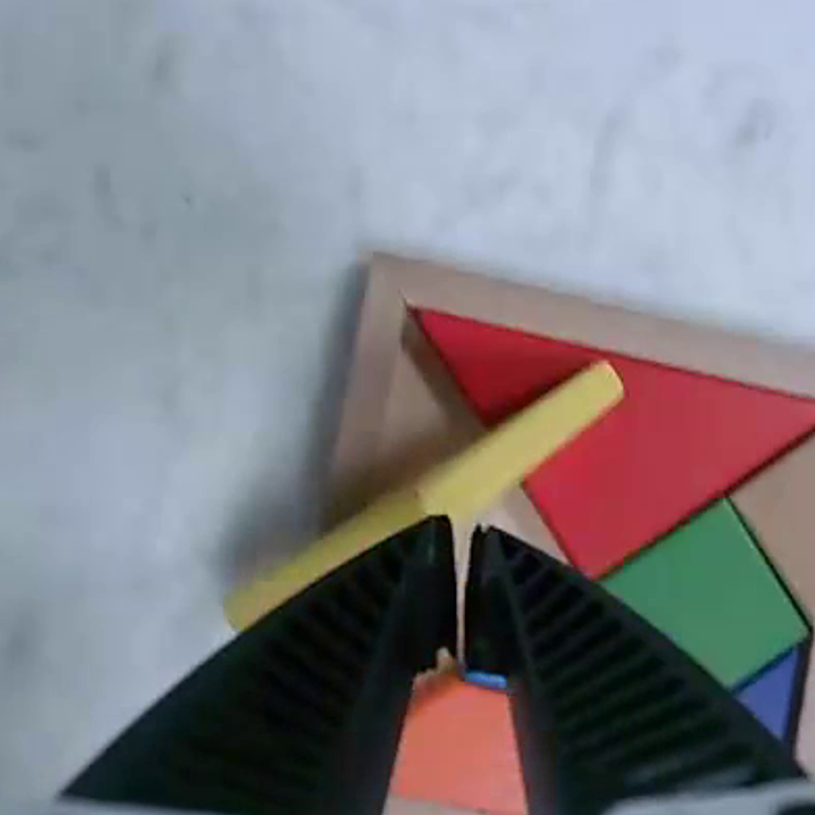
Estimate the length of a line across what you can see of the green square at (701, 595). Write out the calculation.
Physical span ≈ 3.4 cm
Edge pixels: (663, 538), (752, 672)
Apparent span = sqrt((752 - 663)^2 + (672 - 538)^2) = 161 px
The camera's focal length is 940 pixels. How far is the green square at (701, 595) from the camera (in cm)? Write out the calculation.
Distance from the camera = focal length * physical span / apparent span = 940 * 3.4 / 161 = 19.9 cm
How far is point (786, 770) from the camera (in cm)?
8.2
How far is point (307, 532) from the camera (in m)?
0.20
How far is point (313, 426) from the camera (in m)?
0.20
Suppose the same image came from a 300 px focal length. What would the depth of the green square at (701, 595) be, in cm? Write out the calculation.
Distance from the camera = focal length * physical span / apparent span = 300 * 3.4 / 161 = 6.3 cm
